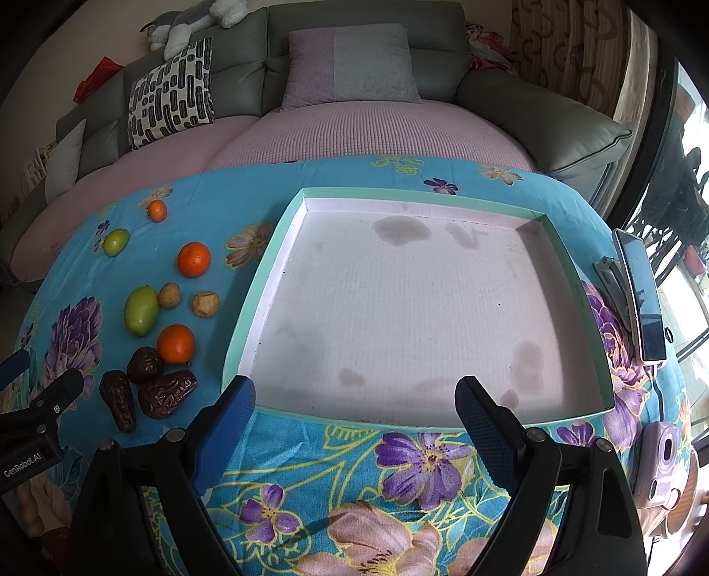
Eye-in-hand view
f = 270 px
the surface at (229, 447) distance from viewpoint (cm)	7.9
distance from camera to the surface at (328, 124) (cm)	49.3
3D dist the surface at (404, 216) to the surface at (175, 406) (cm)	29.2
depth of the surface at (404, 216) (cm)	29.1
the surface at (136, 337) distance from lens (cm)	21.3
